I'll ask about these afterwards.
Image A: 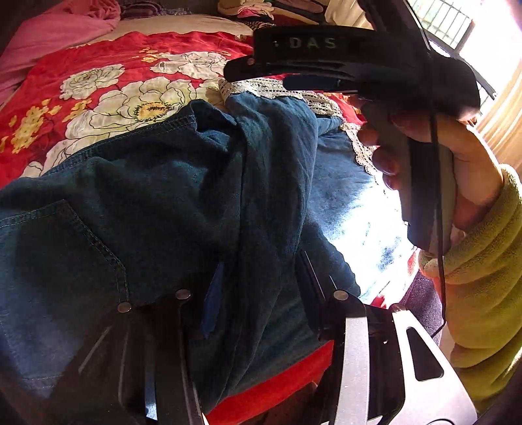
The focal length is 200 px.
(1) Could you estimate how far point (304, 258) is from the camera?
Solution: Estimated at 11.0 cm.
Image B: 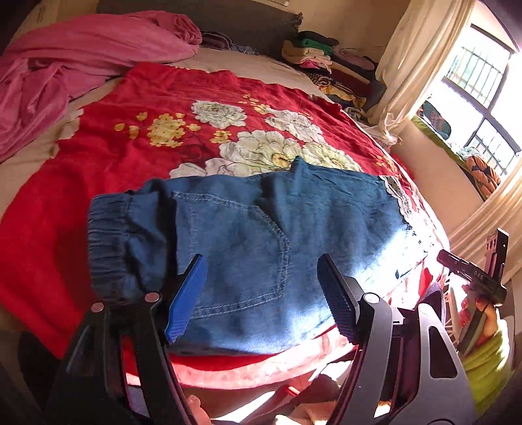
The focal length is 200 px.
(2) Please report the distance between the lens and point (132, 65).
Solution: It's 43.7 cm away.
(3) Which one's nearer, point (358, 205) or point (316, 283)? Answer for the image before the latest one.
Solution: I'd say point (316, 283).
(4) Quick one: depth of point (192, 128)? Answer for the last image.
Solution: Roughly 30.3 cm.
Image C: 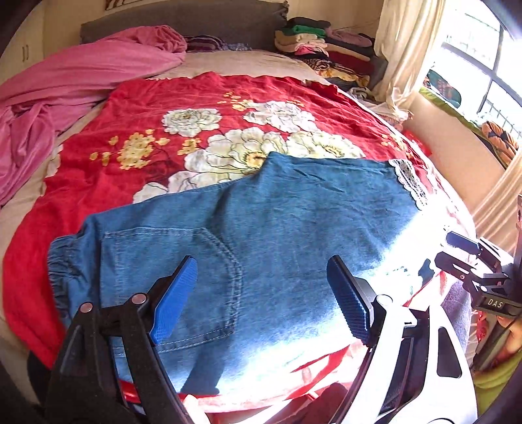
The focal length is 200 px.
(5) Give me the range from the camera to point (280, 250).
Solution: Estimated at 18.7 cm.
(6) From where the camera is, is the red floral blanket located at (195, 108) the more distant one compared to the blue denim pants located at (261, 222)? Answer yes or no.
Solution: Yes.
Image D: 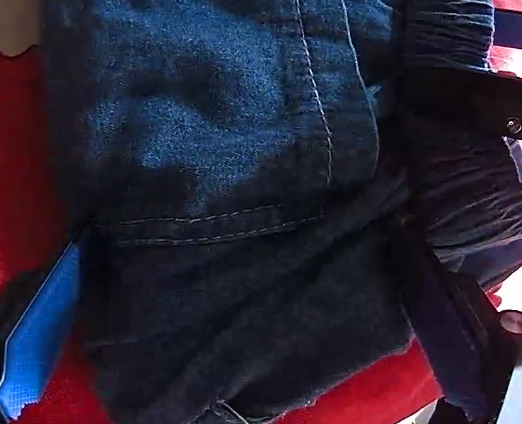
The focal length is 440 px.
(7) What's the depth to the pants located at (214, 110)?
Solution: The pants located at (214, 110) sits about 10.3 cm away.
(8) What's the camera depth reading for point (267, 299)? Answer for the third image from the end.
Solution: Its depth is about 16.4 cm.
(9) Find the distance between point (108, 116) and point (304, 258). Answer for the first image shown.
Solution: About 22.4 cm apart.
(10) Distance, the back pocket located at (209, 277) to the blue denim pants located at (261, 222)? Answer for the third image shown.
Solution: Around 7.2 cm.
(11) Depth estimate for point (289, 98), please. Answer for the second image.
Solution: 60.6 cm from the camera.
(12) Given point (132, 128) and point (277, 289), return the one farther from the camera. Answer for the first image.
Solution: It would be point (132, 128).
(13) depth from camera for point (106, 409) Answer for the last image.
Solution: Estimated at 10.7 cm.
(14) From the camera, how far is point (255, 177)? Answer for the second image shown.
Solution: It's about 25.2 cm away.
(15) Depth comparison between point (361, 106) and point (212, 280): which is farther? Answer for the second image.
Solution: The more distant is point (361, 106).
